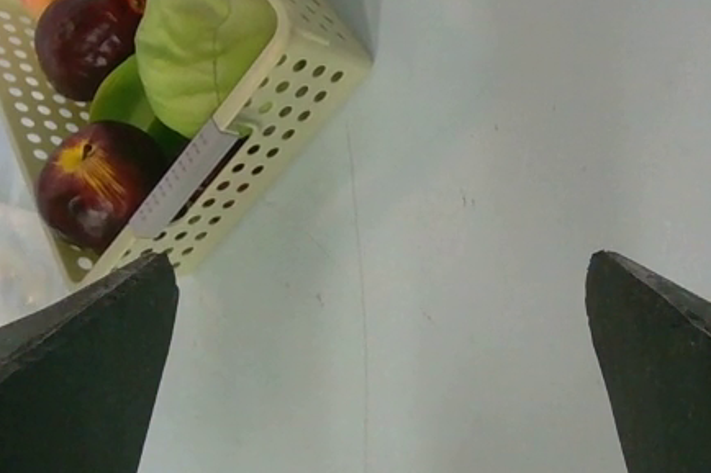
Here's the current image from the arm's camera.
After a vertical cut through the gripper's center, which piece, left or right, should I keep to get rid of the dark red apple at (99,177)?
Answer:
Right
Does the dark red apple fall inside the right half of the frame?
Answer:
No
